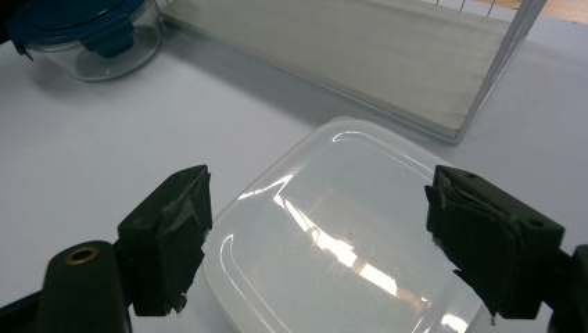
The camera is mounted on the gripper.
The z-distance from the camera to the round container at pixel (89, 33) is 11.2 inches.
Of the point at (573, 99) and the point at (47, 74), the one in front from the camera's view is the point at (573, 99).
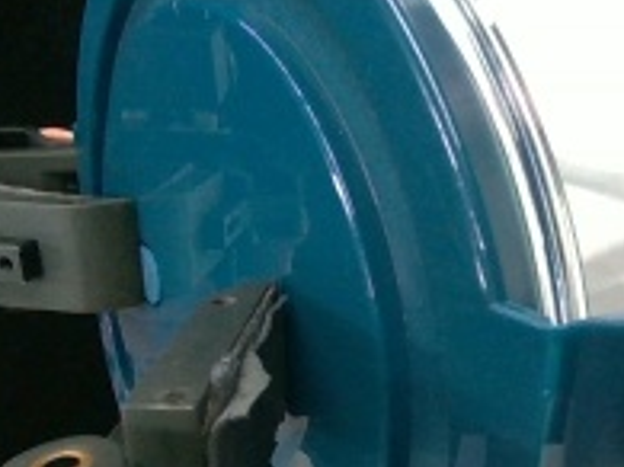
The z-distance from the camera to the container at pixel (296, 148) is 3.6 inches.
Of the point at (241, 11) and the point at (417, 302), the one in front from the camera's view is the point at (417, 302).
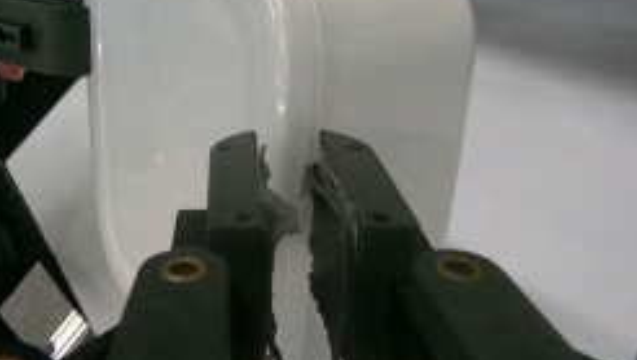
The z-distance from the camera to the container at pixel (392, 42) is 5.1 inches.
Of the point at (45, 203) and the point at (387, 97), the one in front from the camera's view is the point at (387, 97).
